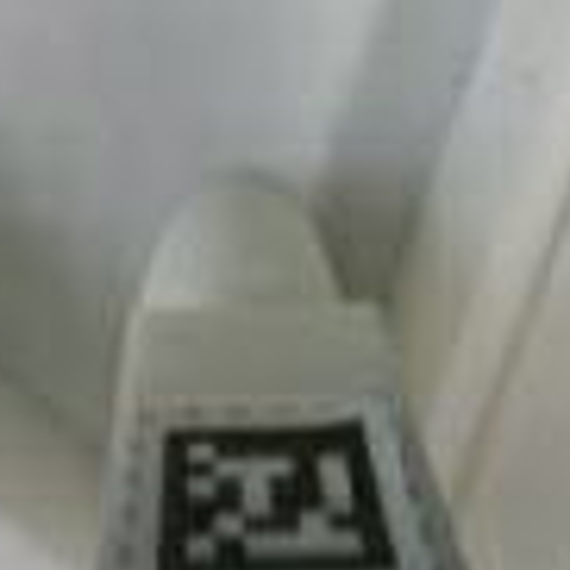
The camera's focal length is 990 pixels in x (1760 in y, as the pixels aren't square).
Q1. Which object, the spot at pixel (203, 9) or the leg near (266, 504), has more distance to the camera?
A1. Farther: the spot at pixel (203, 9)

